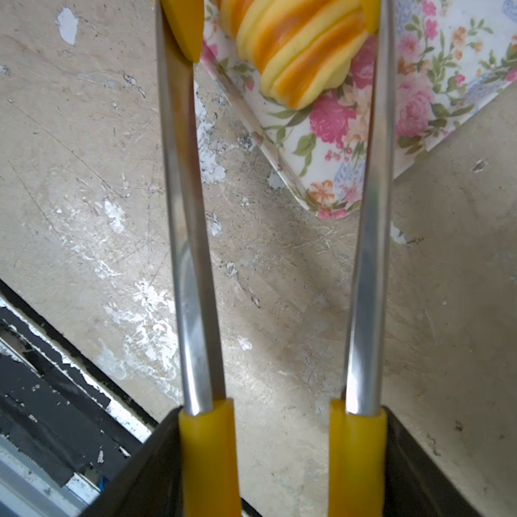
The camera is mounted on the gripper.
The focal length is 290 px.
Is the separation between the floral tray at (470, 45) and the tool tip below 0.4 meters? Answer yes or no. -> Yes.
